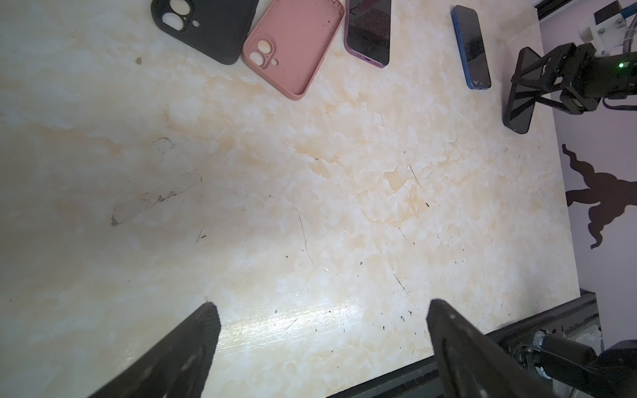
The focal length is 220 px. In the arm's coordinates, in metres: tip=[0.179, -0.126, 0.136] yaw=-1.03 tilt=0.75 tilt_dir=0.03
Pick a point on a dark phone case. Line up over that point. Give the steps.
Dark phone case: at (224, 18)
Spot straight below the gripper: (262, 270)
Gap right in the picture: about -0.049 m
Gap up in the picture: about 0.230 m
Picture right, in the arm's axes = (cos(yaw), sin(yaw)) = (cos(-1.03), sin(-1.03)) = (0.515, -0.857)
Picture up, in the arm's axes = (-sin(yaw), cos(yaw)) = (0.857, 0.515)
Move = gap right * picture right + gap up * picture up = -0.049 * (0.515, -0.857) + 0.230 * (0.857, 0.515) = (0.172, 0.160) m
Target = tip + move = (0.179, -0.126) + (0.172, 0.160) = (0.351, 0.034) m
Distance to move = sqrt(0.172^2 + 0.160^2) = 0.235 m
Lined up before the move (within 0.02 m)? 0.235 >= 0.02, so no
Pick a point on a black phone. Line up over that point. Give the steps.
Black phone: at (368, 20)
Spot straight below the gripper: (262, 270)
Gap right in the picture: about 0.129 m
Gap up in the picture: about 0.300 m
Picture right, in the arm's axes = (cos(yaw), sin(yaw)) = (cos(-1.03), sin(-1.03)) = (0.515, -0.857)
Picture up, in the arm's axes = (-sin(yaw), cos(yaw)) = (0.857, 0.515)
Move = gap right * picture right + gap up * picture up = 0.129 * (0.515, -0.857) + 0.300 * (0.857, 0.515) = (0.324, 0.044) m
Target = tip + move = (0.179, -0.126) + (0.324, 0.044) = (0.503, -0.082) m
Distance to move = sqrt(0.324^2 + 0.044^2) = 0.327 m
Lined up before the move (within 0.02 m)? 0.327 >= 0.02, so no
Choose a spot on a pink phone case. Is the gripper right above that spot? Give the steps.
Pink phone case: at (299, 25)
Spot straight below the gripper: (262, 270)
Gap right in the picture: about 0.031 m
Gap up in the picture: about 0.258 m
Picture right, in the arm's axes = (cos(yaw), sin(yaw)) = (cos(-1.03), sin(-1.03)) = (0.515, -0.857)
Picture up, in the arm's axes = (-sin(yaw), cos(yaw)) = (0.857, 0.515)
Move = gap right * picture right + gap up * picture up = 0.031 * (0.515, -0.857) + 0.258 * (0.857, 0.515) = (0.237, 0.106) m
Target = tip + move = (0.179, -0.126) + (0.237, 0.106) = (0.416, -0.020) m
Distance to move = sqrt(0.237^2 + 0.106^2) = 0.260 m
Lined up (within 0.02 m)? 0.260 >= 0.02, so no
